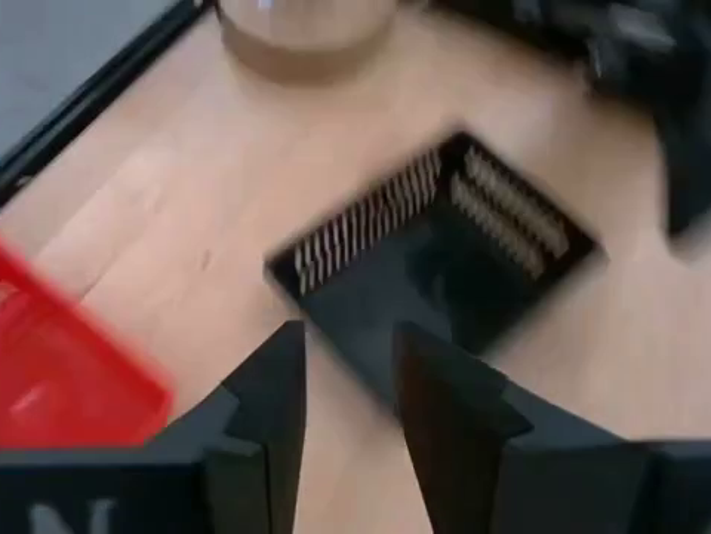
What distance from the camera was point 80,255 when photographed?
0.299m

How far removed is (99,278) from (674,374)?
1.183ft

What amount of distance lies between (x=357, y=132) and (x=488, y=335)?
175 mm

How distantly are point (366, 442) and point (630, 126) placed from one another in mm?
314

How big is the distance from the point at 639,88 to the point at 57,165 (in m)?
0.448

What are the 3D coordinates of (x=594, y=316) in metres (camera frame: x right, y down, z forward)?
(0.150, 0.031, 0.317)

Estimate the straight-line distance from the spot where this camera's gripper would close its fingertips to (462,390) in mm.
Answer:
39

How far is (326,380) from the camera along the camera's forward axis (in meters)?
0.282

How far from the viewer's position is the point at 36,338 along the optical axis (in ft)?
0.884

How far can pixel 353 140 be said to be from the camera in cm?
36.0

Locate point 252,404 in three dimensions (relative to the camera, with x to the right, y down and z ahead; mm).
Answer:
(-15, 19, 66)

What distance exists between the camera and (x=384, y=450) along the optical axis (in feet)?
0.883

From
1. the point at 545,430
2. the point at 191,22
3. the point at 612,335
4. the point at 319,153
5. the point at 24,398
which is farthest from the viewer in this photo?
the point at 191,22

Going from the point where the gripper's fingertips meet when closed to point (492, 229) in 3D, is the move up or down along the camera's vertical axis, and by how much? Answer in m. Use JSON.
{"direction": "up", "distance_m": 0.043}

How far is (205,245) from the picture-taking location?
311mm

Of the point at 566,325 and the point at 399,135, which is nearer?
the point at 566,325

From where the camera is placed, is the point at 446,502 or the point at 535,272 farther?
the point at 535,272

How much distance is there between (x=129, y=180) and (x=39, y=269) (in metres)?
0.085

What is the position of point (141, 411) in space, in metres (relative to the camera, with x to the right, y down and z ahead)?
(-0.120, 0.081, 0.258)

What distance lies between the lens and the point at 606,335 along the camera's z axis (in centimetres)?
31.2

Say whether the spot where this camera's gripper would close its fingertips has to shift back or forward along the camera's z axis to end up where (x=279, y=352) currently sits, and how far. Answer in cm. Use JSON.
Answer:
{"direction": "back", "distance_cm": 2.4}

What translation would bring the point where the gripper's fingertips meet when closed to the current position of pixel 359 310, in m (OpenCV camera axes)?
(0.002, 0.008, 0.191)

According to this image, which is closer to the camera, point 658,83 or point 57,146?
point 57,146

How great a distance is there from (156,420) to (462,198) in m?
0.231

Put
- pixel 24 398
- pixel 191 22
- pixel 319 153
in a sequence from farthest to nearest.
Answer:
1. pixel 191 22
2. pixel 319 153
3. pixel 24 398

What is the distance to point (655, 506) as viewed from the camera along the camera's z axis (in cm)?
3.9

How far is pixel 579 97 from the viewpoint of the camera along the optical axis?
0.398m
